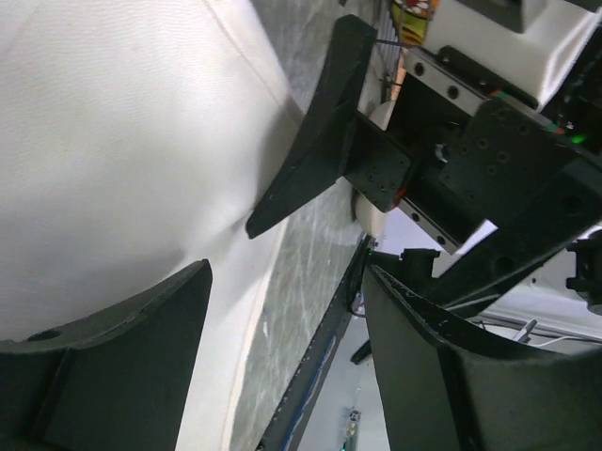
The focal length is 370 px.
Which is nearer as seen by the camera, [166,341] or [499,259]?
[166,341]

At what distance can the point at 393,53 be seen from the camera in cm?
63.6

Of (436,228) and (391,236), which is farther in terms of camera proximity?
(391,236)

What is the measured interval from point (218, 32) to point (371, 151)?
103 mm

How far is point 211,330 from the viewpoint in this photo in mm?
217

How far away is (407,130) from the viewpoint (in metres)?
0.20

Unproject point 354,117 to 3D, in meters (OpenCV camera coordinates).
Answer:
(0.030, -0.061, 0.205)

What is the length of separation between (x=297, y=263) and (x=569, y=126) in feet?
0.77

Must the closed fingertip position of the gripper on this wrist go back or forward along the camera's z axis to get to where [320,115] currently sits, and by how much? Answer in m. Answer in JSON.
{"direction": "forward", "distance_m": 0.041}

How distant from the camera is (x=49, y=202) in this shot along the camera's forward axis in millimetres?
116

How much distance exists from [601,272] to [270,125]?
41.6 centimetres

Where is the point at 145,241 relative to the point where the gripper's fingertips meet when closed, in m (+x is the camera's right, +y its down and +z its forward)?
(-0.059, -0.012, 0.005)

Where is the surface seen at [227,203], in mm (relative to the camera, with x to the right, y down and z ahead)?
(-40, -14, 206)

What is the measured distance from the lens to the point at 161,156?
15.5cm

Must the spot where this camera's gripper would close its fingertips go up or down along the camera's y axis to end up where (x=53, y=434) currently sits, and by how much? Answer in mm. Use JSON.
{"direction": "down", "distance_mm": 17}

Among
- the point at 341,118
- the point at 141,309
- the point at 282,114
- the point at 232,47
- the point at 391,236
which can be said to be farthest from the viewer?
the point at 391,236

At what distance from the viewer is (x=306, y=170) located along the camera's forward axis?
0.21m

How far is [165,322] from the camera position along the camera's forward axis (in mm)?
102

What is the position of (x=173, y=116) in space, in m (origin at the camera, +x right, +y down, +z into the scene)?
(-0.054, -0.047, 0.156)

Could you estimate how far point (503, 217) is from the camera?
164mm

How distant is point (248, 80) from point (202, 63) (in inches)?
1.40

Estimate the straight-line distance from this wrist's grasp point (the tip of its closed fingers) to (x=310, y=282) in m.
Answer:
0.26

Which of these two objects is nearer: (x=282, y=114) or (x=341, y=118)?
(x=341, y=118)

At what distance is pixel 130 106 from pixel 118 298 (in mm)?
75

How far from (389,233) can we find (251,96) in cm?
81.0

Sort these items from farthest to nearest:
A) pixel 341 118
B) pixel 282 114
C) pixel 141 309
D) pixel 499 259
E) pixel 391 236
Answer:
pixel 391 236 > pixel 282 114 > pixel 341 118 > pixel 499 259 > pixel 141 309

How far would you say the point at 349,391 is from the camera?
32.86 inches
